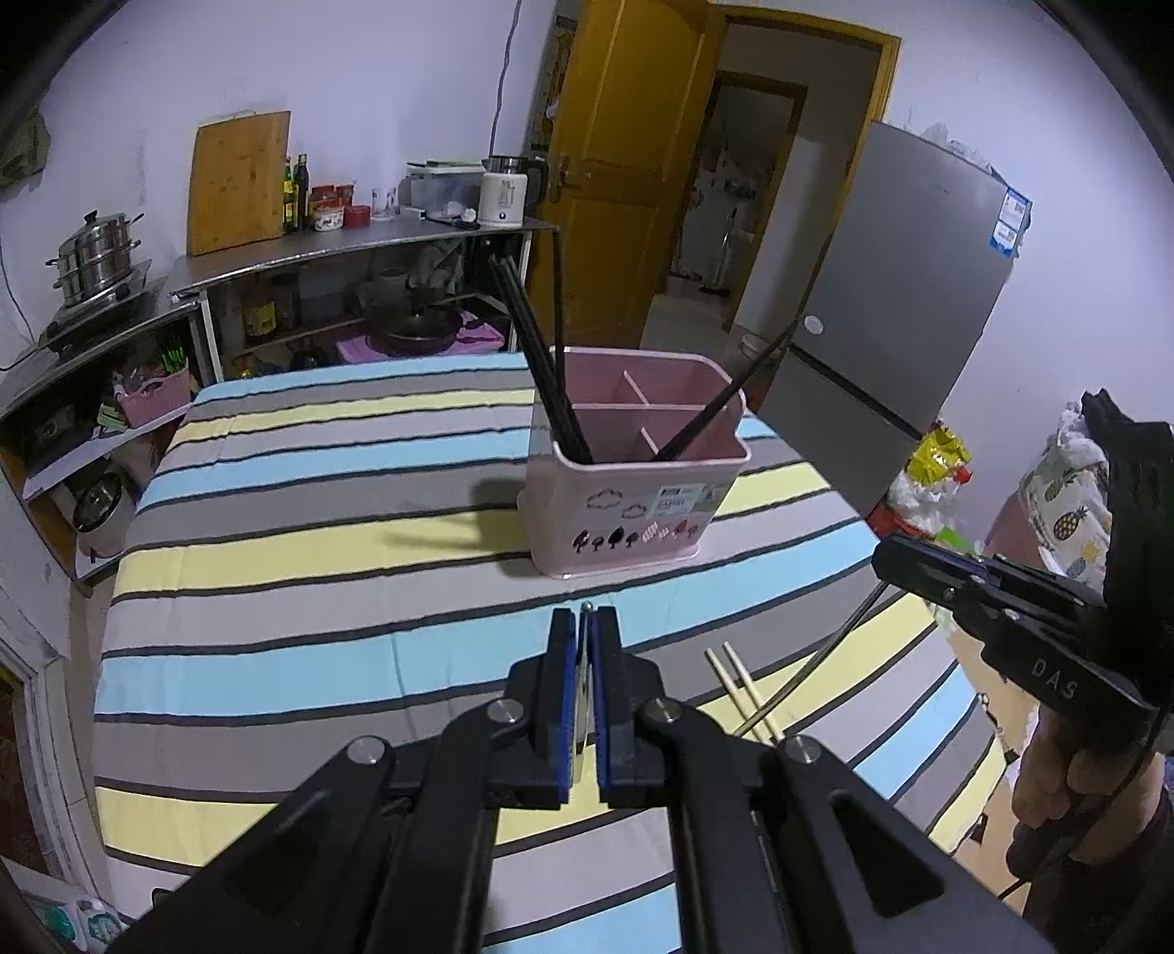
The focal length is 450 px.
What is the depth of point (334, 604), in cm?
27.6
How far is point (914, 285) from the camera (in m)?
0.819
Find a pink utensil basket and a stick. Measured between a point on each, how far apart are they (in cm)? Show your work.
Pink utensil basket: pixel (621, 511), depth: about 30.9 cm
Stick: pixel (752, 690), depth: about 29.0 cm
Offset across the image: about 16.1 cm
Depth offset = 30.9 - 29.0 = 1.9 cm
Straight-line distance = sqrt(offset across the image^2 + depth offset^2) = sqrt(16.1^2 + 1.9^2) = 16.2 cm
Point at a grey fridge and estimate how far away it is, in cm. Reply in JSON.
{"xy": [915, 269], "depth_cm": 79.6}
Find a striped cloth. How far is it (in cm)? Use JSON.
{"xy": [328, 574], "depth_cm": 29.0}
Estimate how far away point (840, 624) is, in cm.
34.6
